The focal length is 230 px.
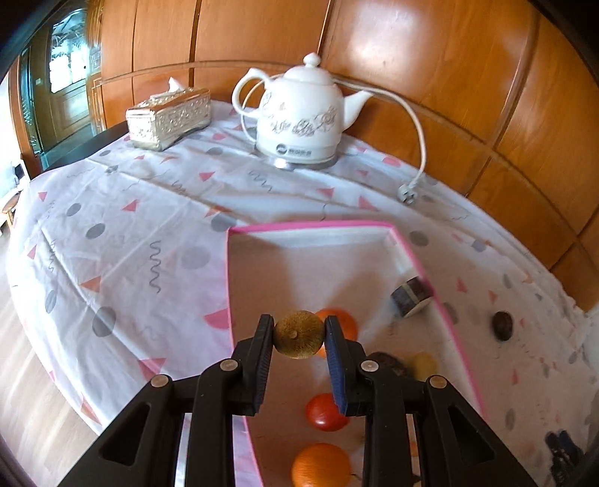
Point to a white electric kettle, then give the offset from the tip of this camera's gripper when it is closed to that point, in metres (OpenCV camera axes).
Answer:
(303, 112), offset (0.009, -0.249, 0.151)

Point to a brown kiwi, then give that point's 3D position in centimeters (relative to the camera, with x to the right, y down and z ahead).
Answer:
(298, 334), at (0.1, 3.6, 10.8)

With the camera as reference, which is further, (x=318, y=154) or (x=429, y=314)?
(x=318, y=154)

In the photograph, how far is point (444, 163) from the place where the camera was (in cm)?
36.3

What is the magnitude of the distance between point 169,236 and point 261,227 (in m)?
0.11

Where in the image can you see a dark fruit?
(389, 361)

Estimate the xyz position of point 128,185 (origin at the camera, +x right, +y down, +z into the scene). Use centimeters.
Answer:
(-26.5, -11.8, 27.5)

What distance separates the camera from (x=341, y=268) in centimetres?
22.9

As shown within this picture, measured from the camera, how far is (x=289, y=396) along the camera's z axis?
145 mm

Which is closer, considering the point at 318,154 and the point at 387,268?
the point at 387,268

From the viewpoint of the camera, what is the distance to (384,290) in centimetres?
21.9

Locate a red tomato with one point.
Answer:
(325, 412)

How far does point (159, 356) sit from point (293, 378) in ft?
0.35

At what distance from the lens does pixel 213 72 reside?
0.42 m

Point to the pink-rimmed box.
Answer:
(232,299)

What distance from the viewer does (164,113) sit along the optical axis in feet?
1.01

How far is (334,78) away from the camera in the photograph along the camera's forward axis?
35.2 cm

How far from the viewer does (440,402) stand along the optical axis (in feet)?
0.17

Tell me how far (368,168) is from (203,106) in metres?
0.38

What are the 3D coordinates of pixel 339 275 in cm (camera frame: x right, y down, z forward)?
(4.1, 1.5, 22.2)

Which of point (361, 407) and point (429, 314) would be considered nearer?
point (361, 407)

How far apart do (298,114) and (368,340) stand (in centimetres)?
30.3

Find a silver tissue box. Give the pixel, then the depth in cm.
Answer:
(166, 118), 31.9 cm
